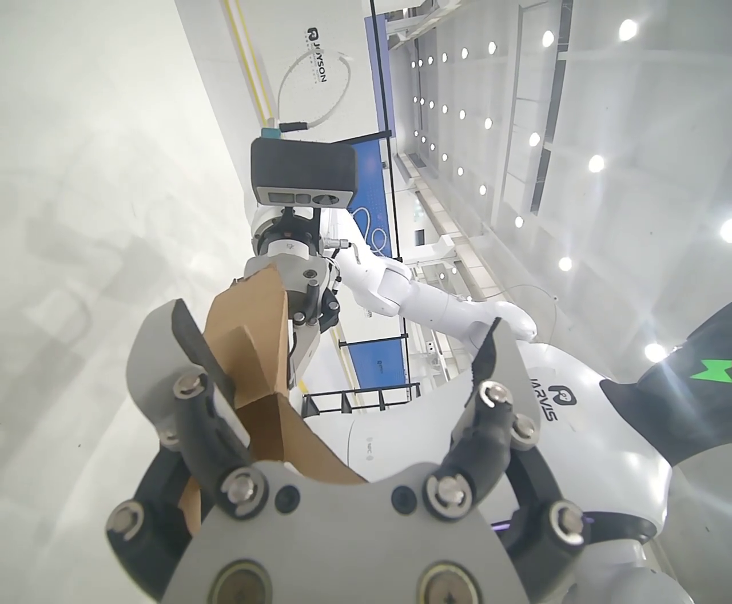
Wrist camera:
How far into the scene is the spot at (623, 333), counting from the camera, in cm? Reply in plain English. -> Looking through the camera, the spot at (623, 333) is about 361.0 cm away.
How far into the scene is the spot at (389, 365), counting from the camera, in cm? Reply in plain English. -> Looking through the camera, the spot at (389, 365) is about 454.8 cm away.
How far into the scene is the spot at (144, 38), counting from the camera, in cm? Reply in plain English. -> Looking through the camera, the spot at (144, 38) is about 35.2 cm away.
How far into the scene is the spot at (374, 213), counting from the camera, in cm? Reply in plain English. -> Looking through the camera, the spot at (374, 213) is about 319.6 cm away.
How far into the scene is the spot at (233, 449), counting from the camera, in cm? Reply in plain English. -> Looking through the camera, the spot at (233, 449) is about 6.7 cm away.
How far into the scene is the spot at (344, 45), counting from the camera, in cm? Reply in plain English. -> Looking through the camera, the spot at (344, 45) is about 224.1 cm away.
